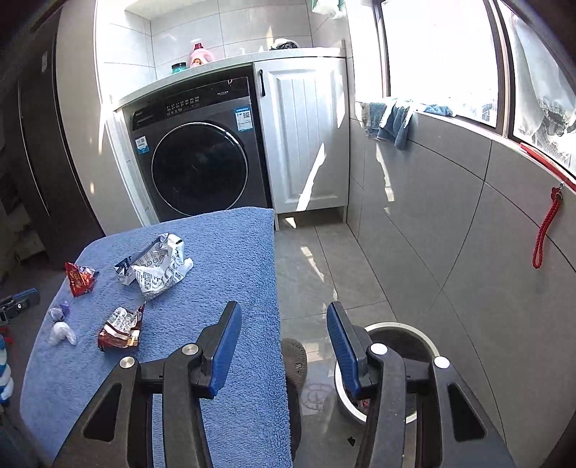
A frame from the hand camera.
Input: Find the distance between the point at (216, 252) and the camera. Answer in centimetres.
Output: about 39.9cm
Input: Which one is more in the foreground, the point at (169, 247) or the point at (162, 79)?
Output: the point at (169, 247)
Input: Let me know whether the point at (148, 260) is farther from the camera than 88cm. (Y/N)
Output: N
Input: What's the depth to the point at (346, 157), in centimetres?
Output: about 99.6cm
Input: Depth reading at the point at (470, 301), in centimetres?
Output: about 34.9cm
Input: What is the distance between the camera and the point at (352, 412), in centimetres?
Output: about 32.2cm
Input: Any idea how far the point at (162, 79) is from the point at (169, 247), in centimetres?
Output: about 88.4cm
